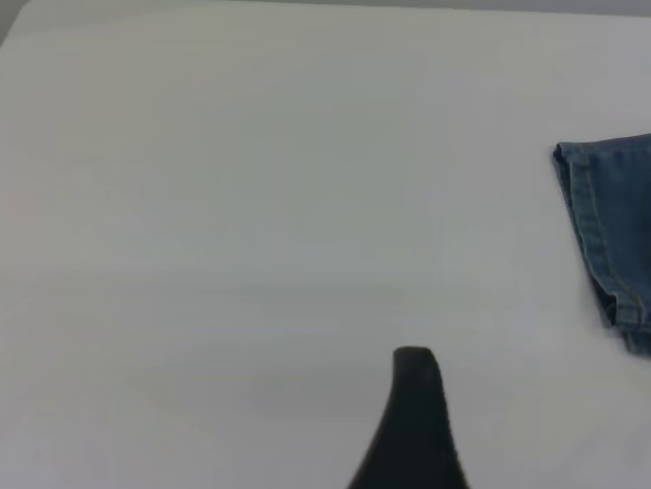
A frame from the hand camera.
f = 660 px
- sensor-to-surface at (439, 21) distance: 686 mm
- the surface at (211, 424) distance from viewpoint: 416 mm
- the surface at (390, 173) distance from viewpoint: 555 mm
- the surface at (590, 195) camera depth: 531 mm
